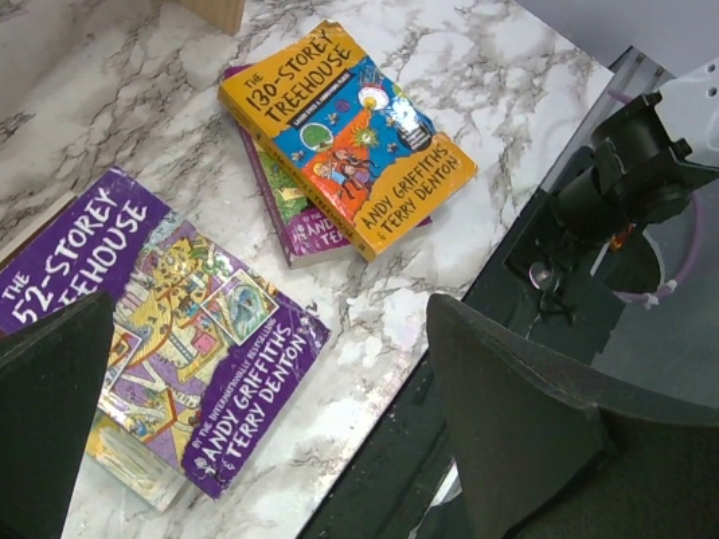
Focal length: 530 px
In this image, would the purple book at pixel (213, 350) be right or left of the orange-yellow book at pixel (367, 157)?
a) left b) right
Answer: a)
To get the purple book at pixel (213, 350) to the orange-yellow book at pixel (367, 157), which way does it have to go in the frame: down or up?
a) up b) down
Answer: a)
